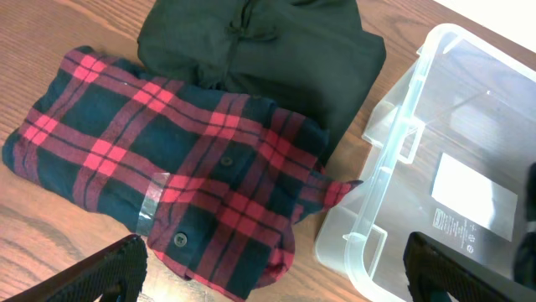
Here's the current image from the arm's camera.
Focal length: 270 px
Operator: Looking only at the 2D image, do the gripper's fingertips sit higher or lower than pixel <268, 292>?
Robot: In the 2D image, the gripper's fingertips appear higher than pixel <268, 292>.
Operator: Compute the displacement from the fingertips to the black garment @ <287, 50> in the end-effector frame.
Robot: I'd say 2 centimeters to the right, 4 centimeters up and 27 centimeters forward.
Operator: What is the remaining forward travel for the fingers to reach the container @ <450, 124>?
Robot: Still 27 centimeters.
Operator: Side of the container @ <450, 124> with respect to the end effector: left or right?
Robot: The container @ <450, 124>? right.
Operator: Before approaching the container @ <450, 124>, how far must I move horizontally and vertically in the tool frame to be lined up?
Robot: To line the gripper up with the container @ <450, 124> in its own frame, it should move 25 centimeters to the right and 6 centimeters down.
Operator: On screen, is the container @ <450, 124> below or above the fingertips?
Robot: The container @ <450, 124> appears above the fingertips in the image.
